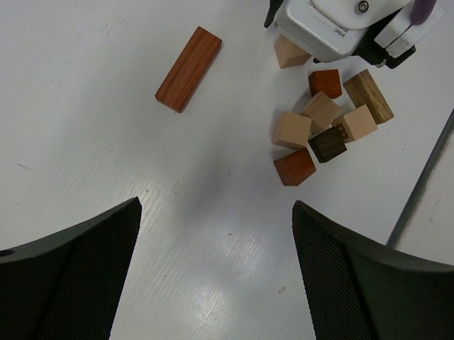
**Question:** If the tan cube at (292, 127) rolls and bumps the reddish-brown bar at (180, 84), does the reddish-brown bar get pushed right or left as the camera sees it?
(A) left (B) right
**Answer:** (A) left

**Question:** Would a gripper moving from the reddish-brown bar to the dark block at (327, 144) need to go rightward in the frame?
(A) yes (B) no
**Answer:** (A) yes

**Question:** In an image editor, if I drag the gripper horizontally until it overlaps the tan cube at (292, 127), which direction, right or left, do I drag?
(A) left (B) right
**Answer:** (B) right

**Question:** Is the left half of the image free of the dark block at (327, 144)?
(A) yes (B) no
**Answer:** (A) yes

